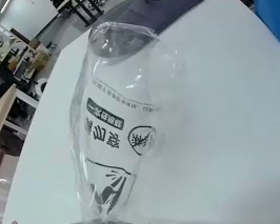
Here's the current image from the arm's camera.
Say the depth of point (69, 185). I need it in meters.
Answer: 0.230m
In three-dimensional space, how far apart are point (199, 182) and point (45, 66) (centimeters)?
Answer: 453.8cm
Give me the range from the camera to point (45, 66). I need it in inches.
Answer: 146.5in
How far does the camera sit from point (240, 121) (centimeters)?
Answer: 17.7cm
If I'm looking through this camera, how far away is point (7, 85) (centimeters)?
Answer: 215.4cm
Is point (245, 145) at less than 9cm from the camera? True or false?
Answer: false
